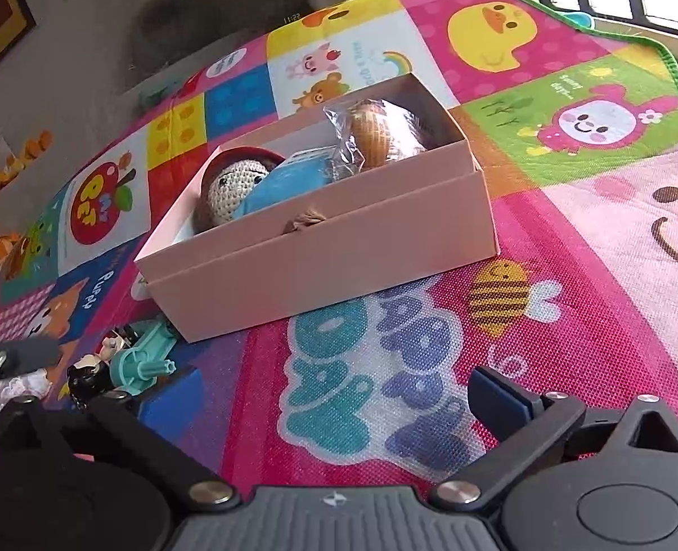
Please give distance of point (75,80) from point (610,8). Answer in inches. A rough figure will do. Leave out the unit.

121

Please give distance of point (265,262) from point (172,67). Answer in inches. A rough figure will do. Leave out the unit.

47

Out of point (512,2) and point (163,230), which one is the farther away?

point (512,2)

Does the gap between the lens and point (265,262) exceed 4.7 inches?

Yep.

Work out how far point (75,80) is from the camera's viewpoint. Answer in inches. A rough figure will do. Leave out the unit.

49

